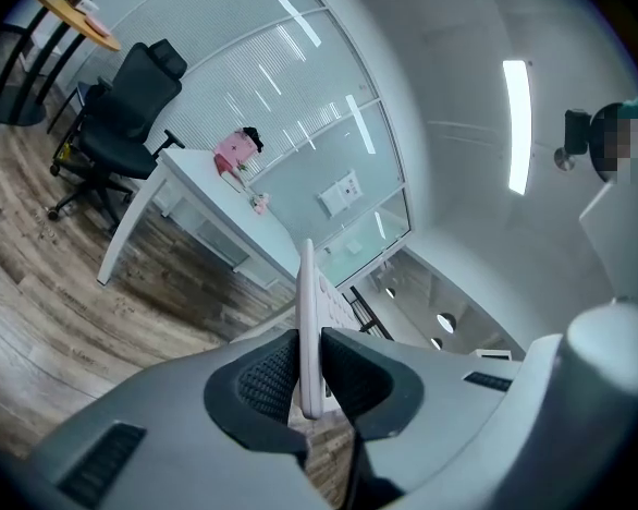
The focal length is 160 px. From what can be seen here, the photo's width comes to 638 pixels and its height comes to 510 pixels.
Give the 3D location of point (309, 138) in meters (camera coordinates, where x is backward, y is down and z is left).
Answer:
(-1.358, -1.098, 0.074)

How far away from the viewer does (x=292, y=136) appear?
50.96 inches

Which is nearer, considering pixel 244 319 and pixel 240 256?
pixel 244 319

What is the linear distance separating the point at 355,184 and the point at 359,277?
161.5 cm

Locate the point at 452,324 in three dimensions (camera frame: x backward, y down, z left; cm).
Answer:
(-306.4, 157.2, -304.4)

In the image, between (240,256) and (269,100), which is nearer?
(269,100)

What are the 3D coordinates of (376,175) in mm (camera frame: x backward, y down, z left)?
(-1865, -966, -713)

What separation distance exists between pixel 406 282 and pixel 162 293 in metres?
6.095

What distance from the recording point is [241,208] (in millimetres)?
758

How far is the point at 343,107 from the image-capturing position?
128.2 cm

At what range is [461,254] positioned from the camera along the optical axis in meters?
2.321

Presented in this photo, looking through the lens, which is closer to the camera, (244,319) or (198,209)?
(198,209)

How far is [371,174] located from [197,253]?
2.106m

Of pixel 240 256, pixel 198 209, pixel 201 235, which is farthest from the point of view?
pixel 240 256

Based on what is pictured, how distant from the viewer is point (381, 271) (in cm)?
563.5

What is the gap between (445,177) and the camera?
7.494 feet

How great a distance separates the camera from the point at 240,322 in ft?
4.418

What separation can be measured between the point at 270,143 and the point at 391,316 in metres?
6.542

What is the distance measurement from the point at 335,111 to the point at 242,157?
3.355ft

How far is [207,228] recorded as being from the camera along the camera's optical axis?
1.464 metres

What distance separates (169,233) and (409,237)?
337.8cm

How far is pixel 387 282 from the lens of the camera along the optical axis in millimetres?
6065

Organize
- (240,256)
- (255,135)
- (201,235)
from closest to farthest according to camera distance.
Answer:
(255,135), (201,235), (240,256)
